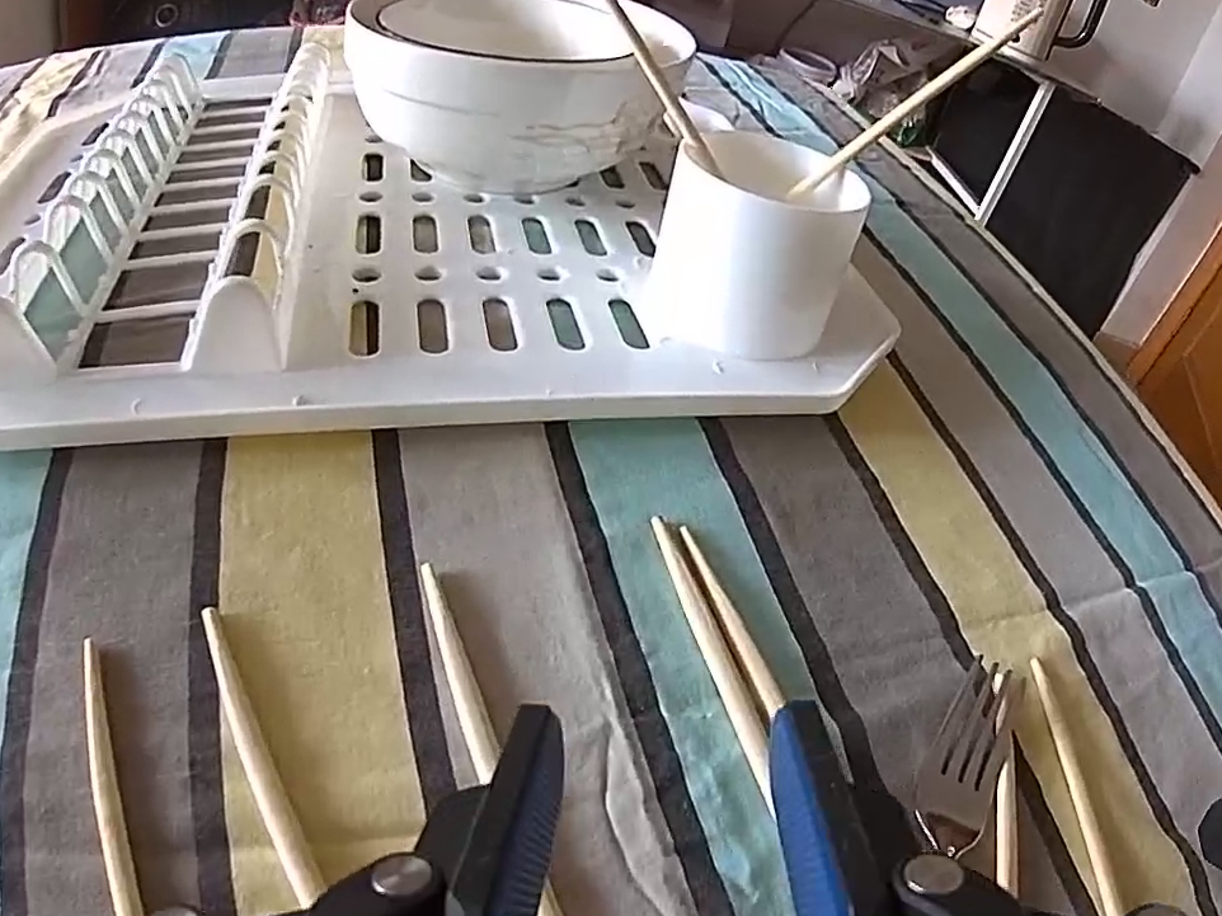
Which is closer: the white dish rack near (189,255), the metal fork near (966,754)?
The metal fork
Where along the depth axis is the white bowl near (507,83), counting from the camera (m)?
0.246 meters
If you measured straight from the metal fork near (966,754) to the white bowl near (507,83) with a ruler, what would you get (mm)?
266 millimeters
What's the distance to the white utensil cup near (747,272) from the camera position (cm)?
24.1 centimeters
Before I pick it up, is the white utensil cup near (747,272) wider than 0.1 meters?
No
